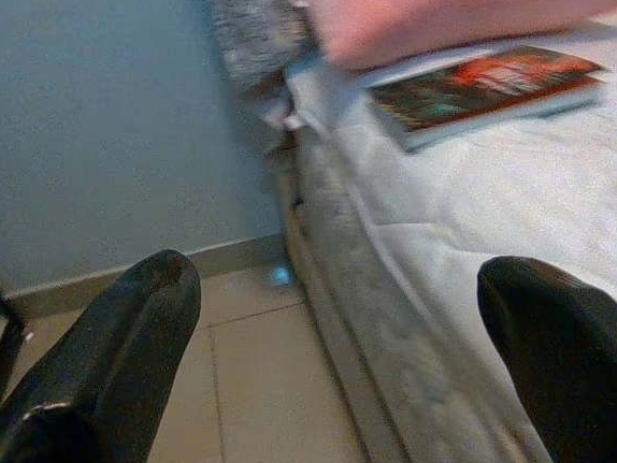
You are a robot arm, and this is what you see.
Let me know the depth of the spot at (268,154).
The depth is 84.6 centimeters.
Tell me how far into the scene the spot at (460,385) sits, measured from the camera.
Looks like 32.3 centimeters.
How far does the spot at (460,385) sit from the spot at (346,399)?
My estimate is 57.8 centimeters.
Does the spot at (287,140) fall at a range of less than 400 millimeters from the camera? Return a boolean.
false
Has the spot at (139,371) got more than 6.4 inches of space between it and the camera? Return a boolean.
false
